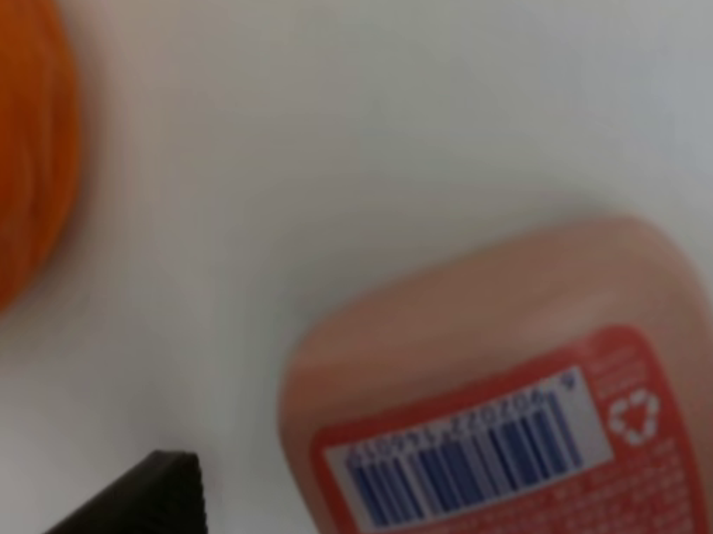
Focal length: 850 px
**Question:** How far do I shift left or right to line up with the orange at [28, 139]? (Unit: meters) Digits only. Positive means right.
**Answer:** -0.06

